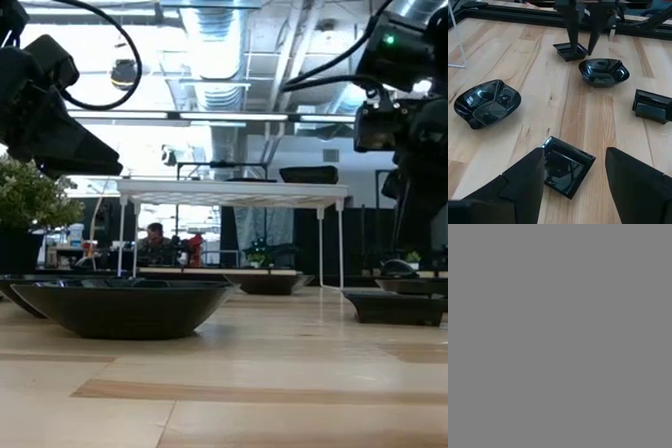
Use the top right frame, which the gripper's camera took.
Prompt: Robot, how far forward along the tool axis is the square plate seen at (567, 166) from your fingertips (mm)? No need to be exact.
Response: 119

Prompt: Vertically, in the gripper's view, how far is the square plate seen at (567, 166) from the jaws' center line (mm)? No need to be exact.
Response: 78 down

